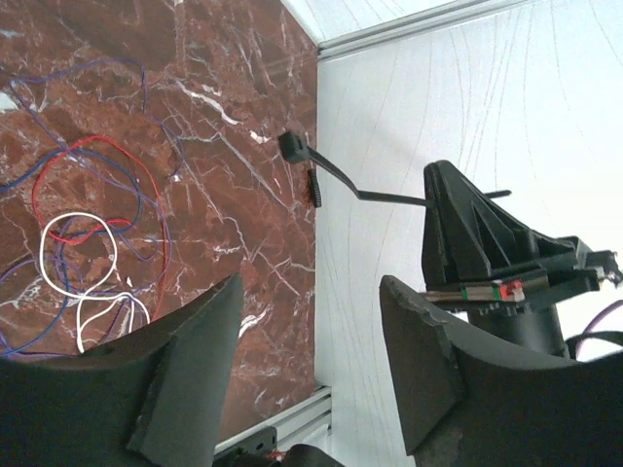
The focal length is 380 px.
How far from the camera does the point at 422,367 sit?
0.093 metres

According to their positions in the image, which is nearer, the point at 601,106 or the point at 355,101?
the point at 601,106

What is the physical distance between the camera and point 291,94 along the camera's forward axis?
687mm

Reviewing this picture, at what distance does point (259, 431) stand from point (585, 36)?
810 mm

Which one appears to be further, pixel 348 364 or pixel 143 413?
pixel 348 364

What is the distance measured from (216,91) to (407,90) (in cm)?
41.2

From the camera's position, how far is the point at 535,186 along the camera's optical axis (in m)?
0.629

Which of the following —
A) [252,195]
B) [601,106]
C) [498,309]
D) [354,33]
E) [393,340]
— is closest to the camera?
[393,340]

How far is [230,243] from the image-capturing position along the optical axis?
51.1 centimetres

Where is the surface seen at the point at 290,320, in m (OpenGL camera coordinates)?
(-0.037, -0.143, -0.635)

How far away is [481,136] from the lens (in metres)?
0.679

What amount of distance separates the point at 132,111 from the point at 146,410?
39.0cm

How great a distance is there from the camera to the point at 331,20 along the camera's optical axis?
761mm

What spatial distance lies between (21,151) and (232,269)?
0.892 ft

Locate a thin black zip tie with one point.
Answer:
(390, 197)

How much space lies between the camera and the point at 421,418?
94mm

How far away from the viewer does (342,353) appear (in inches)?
29.51

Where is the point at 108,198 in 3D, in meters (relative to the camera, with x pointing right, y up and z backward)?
(-0.193, 0.034, -0.358)
